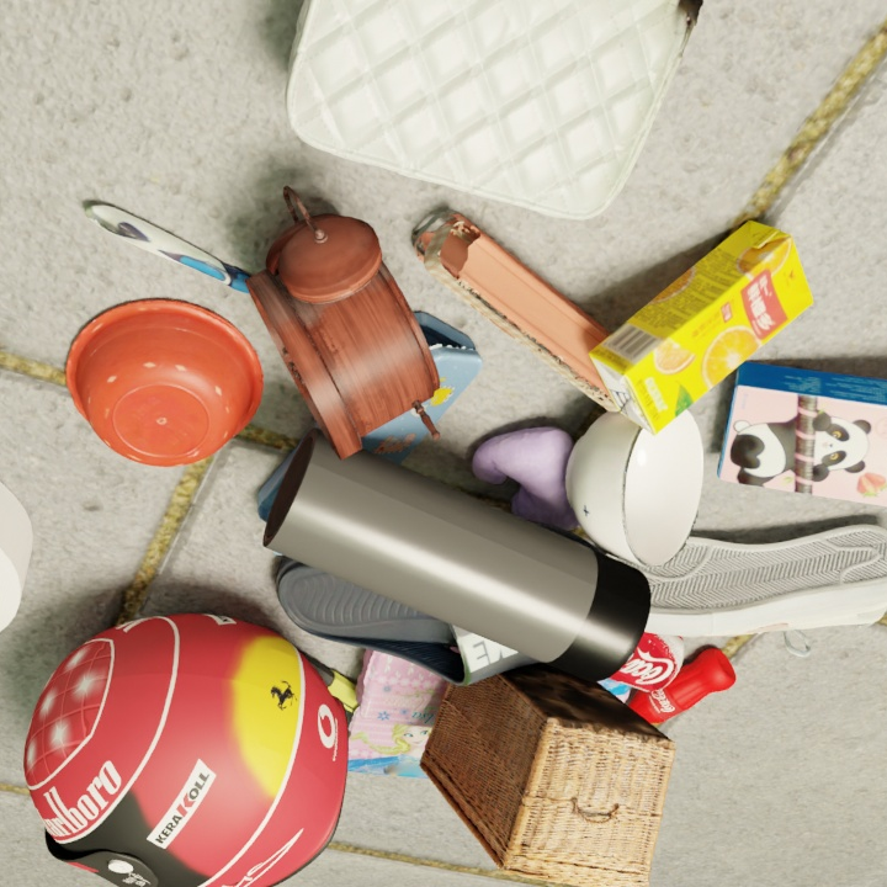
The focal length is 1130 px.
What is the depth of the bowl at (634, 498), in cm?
77.9
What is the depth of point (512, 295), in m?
0.692
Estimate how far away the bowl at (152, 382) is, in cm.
73.9
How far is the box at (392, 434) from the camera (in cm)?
77.4
